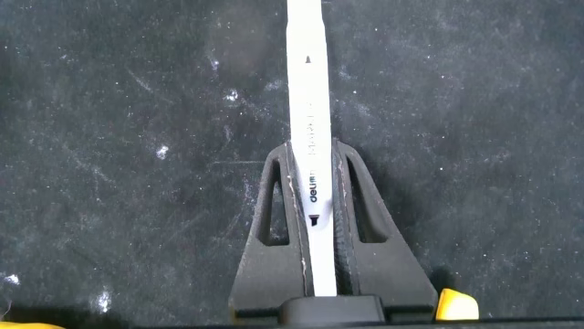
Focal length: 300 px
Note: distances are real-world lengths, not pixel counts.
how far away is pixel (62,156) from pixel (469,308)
173 mm
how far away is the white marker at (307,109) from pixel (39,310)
132 mm
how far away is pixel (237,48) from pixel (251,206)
68 mm
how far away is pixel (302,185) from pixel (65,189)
98 mm
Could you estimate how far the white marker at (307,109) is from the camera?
108 mm
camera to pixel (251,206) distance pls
123 mm
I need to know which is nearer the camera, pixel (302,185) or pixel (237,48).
Pixel (302,185)
